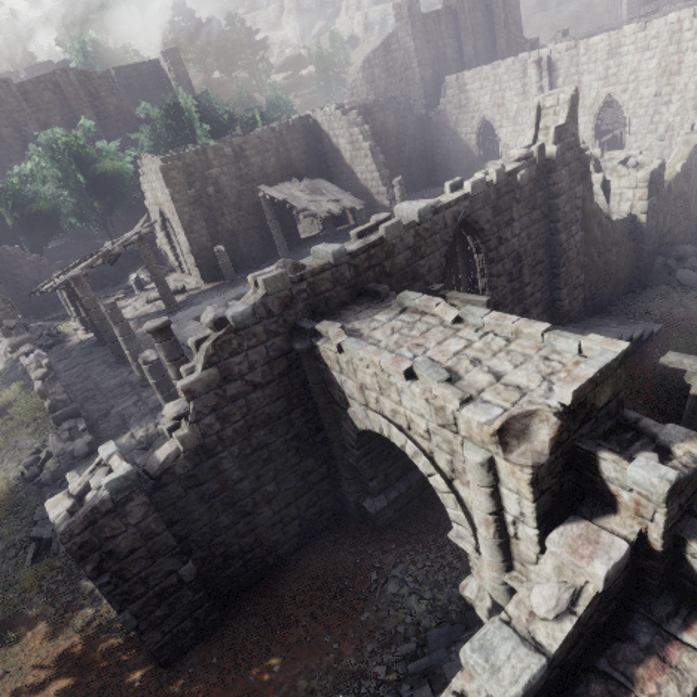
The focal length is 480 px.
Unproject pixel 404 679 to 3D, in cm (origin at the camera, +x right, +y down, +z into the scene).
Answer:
(97, 558, 775)

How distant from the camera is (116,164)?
3582 centimetres

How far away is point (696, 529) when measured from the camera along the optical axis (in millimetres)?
5447

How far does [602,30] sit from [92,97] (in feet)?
130

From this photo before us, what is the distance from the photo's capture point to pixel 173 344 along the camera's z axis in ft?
36.6

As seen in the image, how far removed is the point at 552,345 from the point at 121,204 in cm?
3786

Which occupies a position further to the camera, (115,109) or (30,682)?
(115,109)

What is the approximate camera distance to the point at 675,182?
18.8 meters

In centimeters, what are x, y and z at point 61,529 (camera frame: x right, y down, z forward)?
(-450, 288, 768)

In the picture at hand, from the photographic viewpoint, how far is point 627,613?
583 cm

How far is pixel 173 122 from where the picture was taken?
3840 centimetres

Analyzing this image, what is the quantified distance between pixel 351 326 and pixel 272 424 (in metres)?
2.61

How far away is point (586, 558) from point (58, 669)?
408 inches

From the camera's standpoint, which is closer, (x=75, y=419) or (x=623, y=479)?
(x=623, y=479)

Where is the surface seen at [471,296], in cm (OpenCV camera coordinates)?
(254, -104, 957)

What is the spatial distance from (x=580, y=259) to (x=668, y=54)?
50.6ft

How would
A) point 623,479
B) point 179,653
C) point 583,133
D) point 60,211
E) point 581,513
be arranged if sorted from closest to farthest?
point 623,479, point 581,513, point 179,653, point 583,133, point 60,211

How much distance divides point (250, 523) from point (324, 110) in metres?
26.1

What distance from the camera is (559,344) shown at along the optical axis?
21.4ft

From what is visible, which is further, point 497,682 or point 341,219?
point 341,219

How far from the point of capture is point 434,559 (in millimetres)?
9719

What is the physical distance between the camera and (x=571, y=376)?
563cm

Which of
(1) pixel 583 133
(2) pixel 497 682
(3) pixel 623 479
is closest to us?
(2) pixel 497 682
